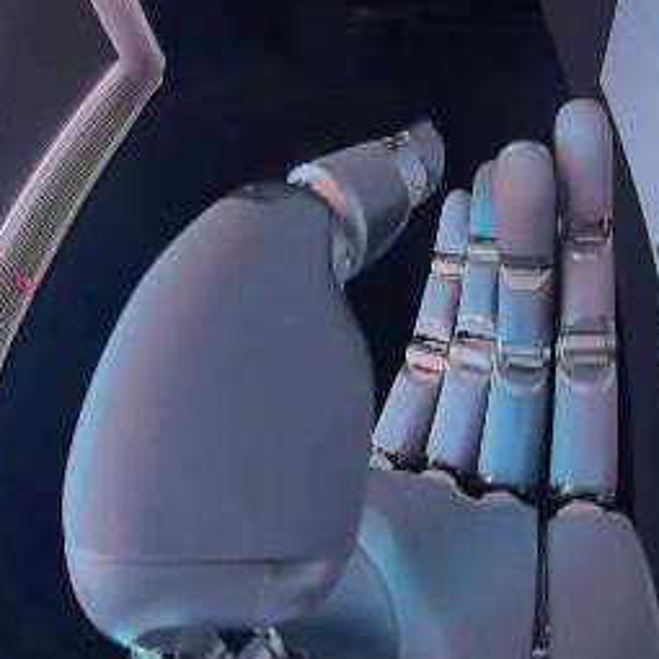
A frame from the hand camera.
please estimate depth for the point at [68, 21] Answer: around 1123 mm
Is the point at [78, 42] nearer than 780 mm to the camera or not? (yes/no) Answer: no
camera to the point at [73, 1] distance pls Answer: around 1117 mm
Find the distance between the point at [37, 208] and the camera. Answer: around 1141 mm
